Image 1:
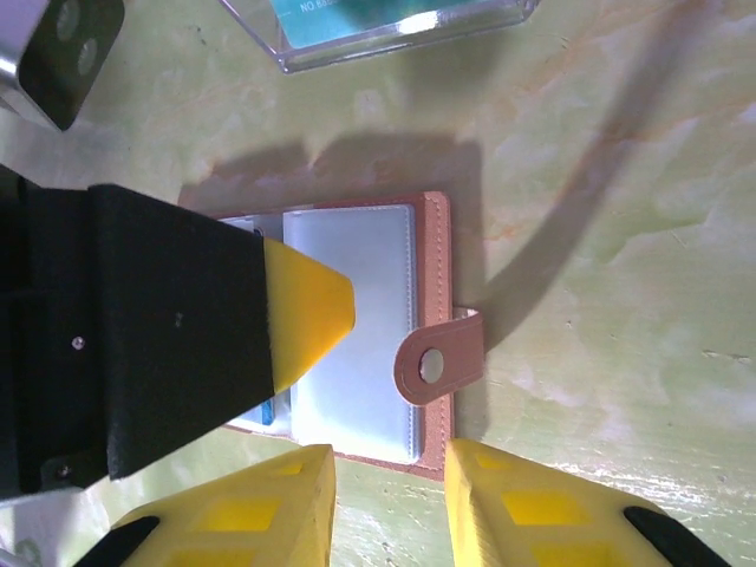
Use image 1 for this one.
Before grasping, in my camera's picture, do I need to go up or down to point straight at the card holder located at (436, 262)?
Move the hand up.

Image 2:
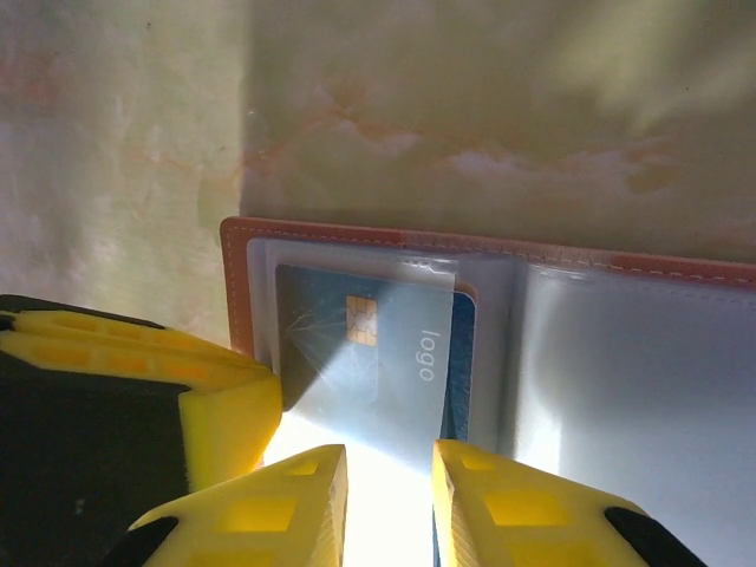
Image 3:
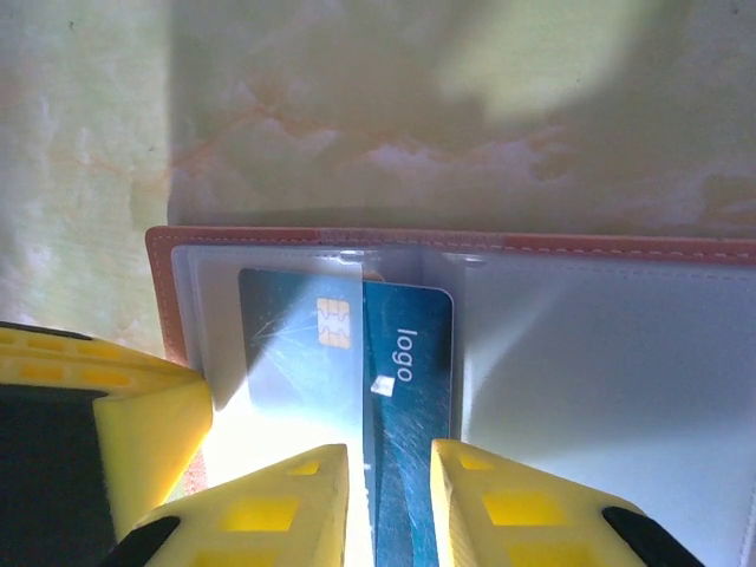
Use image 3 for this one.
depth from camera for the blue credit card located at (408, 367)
It's roughly 9.9 cm from the lens.

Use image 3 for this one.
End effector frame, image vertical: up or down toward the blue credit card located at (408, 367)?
The gripper should go up.

